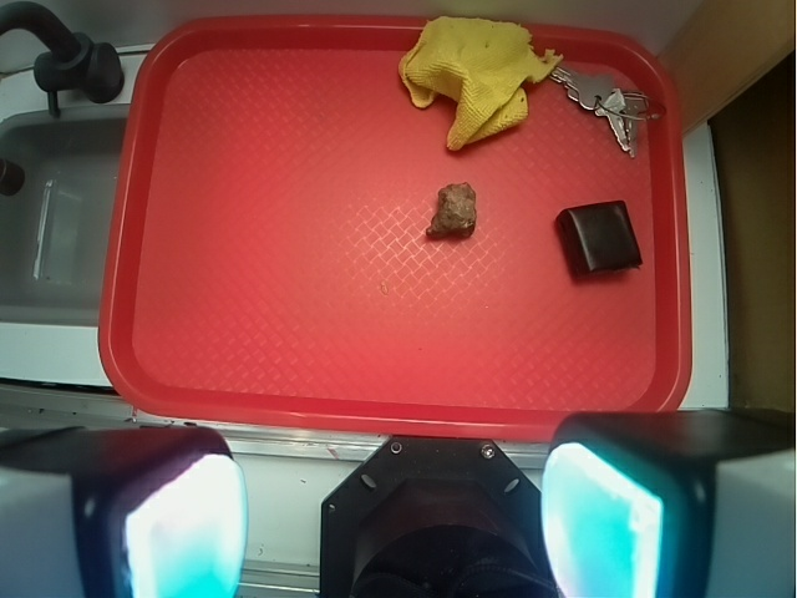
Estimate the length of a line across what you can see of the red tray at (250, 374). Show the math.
Actual span: about 41.9 cm
Edges: (114, 211), (686, 240)
Apparent span = sqrt((686 - 114)^2 + (240 - 211)^2) = 573 px
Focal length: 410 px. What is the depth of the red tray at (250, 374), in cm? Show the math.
Depth = focal length * actual span / apparent span = 410 * 41.9 / 573 = 30.0 cm
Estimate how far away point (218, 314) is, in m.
0.30
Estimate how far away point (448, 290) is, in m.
0.30
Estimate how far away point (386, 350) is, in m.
0.29
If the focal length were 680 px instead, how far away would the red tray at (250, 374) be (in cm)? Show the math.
Depth = focal length * actual span / apparent span = 680 * 41.9 / 573 = 49.7 cm
